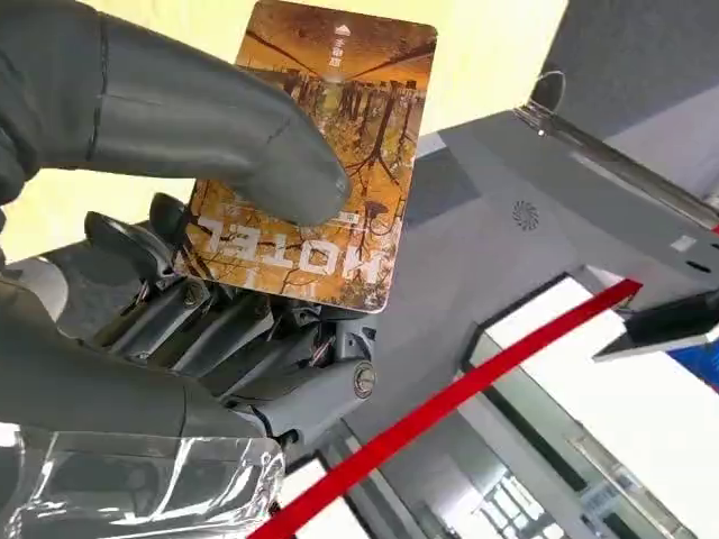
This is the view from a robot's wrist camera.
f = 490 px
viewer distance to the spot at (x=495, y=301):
3.3 metres.
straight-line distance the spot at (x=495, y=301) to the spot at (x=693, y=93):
1.8 metres.
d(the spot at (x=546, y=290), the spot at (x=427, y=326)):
1.2 metres.
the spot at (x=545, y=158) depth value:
1.4 metres.
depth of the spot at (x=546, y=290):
3.6 metres.
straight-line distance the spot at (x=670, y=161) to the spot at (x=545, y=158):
3.0 metres.
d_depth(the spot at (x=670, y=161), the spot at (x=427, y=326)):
0.8 metres.
